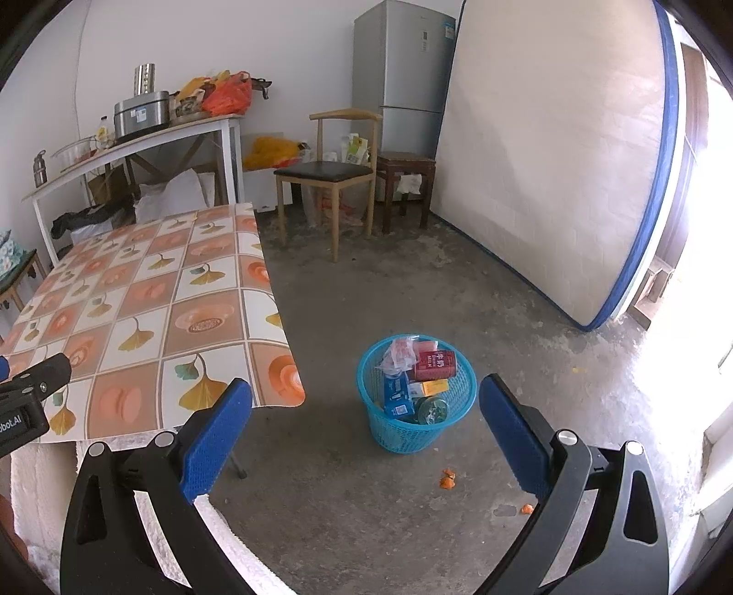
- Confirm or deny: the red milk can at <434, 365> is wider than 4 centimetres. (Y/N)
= Y
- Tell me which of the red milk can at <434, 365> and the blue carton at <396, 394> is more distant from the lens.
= red milk can
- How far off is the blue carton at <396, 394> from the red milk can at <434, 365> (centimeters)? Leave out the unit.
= 12.4
